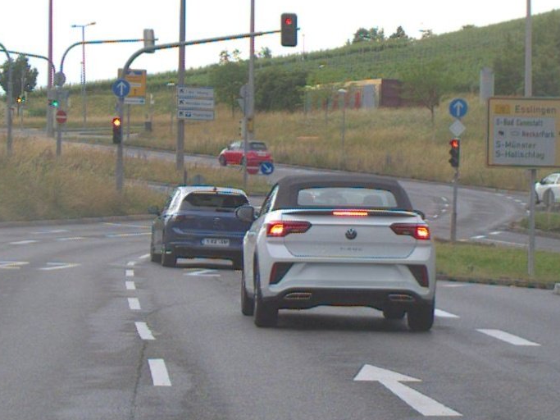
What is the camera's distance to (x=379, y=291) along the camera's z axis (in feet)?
88.7

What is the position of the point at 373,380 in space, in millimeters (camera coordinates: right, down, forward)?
(641, 1168, 19452)

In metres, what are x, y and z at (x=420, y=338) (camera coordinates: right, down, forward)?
(1.23, 1.13, 24.96)

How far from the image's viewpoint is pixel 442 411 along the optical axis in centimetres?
1703

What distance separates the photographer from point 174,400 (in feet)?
57.3

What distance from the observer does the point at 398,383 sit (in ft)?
62.8

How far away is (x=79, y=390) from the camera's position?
1818cm

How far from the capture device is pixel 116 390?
1815 cm

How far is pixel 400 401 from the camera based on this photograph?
17.7 meters

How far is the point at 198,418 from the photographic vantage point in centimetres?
1618

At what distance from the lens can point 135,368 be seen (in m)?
20.3

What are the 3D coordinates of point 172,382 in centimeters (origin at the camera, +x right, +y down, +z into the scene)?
(-72, 116, 1898)
